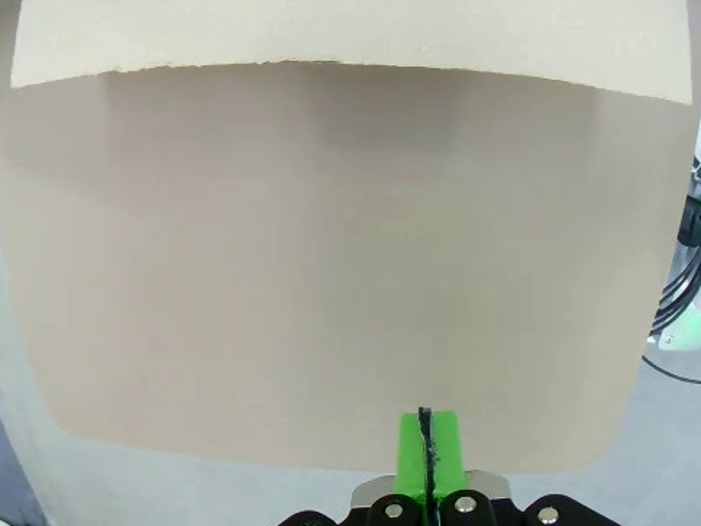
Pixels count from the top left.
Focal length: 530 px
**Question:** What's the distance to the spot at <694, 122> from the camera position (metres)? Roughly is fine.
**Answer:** approximately 0.34 metres

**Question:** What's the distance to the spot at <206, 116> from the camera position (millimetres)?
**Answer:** approximately 368 millimetres

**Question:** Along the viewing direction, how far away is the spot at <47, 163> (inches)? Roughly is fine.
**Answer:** approximately 15 inches

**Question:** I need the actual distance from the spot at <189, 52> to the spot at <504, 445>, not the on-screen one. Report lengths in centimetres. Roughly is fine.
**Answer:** approximately 43 centimetres

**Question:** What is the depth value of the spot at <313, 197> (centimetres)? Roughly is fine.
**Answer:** approximately 39 centimetres

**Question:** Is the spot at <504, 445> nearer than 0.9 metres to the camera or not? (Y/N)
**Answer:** Y

